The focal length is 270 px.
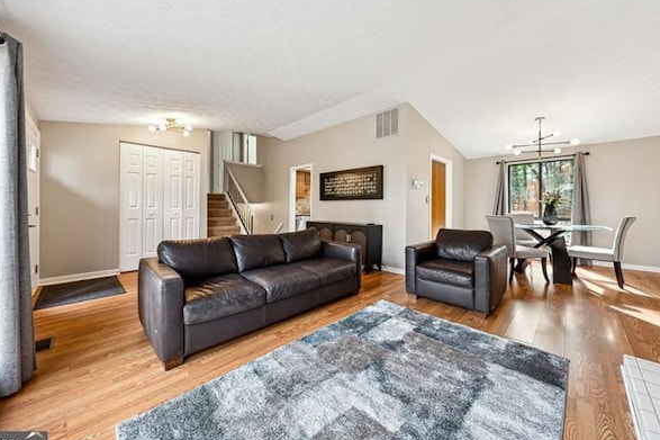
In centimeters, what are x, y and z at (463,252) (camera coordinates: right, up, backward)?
(172, -41, -334)

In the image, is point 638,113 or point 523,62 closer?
point 523,62

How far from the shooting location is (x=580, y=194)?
5068mm

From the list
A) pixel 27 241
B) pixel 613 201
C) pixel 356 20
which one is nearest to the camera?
pixel 27 241

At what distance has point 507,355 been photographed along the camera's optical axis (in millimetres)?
2011

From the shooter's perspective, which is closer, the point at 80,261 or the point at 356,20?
the point at 356,20

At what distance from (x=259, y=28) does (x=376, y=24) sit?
98 cm

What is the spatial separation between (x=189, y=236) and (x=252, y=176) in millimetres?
3073

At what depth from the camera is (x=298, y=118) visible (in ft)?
15.5

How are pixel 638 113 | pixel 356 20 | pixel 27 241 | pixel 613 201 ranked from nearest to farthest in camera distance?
pixel 27 241 → pixel 356 20 → pixel 638 113 → pixel 613 201

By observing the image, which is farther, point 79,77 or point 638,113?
point 638,113

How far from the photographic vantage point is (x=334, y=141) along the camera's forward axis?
5.57 m

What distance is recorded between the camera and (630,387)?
160cm

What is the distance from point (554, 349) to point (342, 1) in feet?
10.5

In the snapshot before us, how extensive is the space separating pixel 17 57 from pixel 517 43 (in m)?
4.40

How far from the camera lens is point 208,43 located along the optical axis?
7.69 feet

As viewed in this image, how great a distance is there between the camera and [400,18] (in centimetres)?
217

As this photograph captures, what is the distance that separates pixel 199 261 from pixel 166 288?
2.28ft

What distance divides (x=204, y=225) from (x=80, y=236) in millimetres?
1815

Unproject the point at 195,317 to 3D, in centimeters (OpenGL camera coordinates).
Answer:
(-100, -73, -203)

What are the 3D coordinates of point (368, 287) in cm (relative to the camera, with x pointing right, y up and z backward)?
(56, -95, -378)

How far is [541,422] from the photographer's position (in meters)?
1.39

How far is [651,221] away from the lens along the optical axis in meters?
4.51
